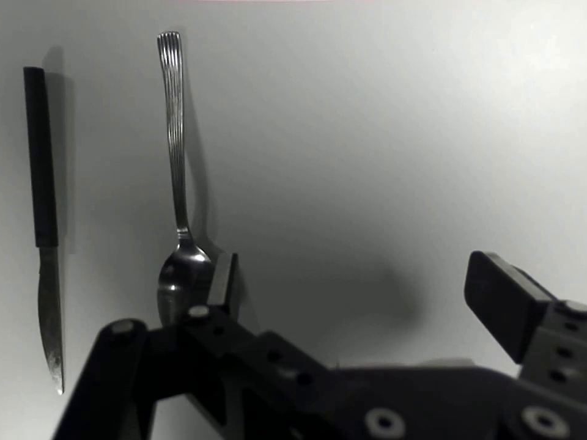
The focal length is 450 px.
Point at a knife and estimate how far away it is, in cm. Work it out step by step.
Location: (42, 165)
Edge pixels: (35, 67), (55, 381)
Size in the image = sqrt((55 - 35)^2 + (381 - 67)^2) = 315 px
True size: about 20.9 cm
Distance from the camera = focal length * true size / size in the image = 450 * 20.9 / 315 = 29.9 cm
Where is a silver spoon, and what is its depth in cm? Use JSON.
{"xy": [176, 134], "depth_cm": 26.0}
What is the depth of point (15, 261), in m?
0.304
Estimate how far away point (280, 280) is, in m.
0.263
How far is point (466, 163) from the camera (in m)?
0.228
